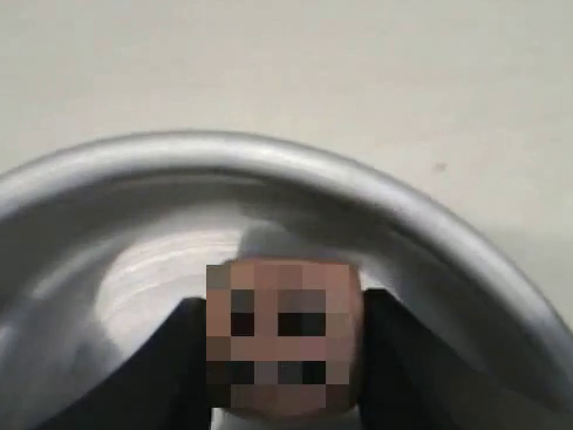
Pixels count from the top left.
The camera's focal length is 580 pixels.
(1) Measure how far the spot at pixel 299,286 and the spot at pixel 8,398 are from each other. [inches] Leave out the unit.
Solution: 4
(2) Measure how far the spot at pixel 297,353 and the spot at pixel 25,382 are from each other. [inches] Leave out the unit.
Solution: 4
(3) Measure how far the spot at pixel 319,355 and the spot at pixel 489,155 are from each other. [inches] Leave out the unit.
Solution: 3
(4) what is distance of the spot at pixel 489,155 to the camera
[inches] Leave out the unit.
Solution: 6
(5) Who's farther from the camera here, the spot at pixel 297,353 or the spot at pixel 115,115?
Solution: spot at pixel 115,115
